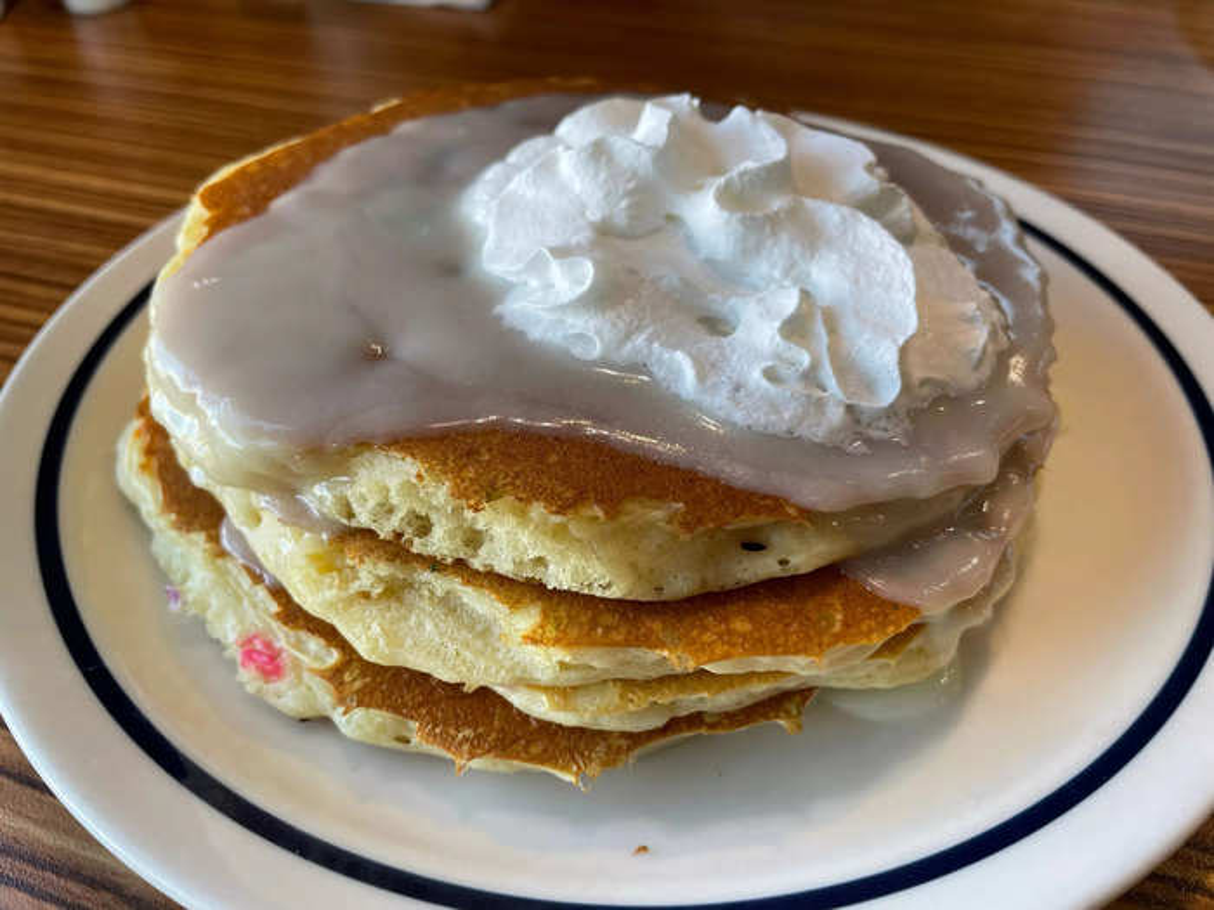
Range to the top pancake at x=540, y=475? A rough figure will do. Looks like 23 centimetres.
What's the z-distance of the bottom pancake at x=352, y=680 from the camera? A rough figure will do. The depth is 25 centimetres.
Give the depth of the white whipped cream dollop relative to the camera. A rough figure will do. Estimated at 26 centimetres.
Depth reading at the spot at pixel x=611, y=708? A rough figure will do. Looks like 24 centimetres.
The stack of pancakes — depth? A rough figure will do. Somewhere near 24 centimetres.
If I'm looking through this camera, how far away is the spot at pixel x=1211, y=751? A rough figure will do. I'd say 24 centimetres.
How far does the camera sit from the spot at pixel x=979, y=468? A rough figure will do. About 24 centimetres.
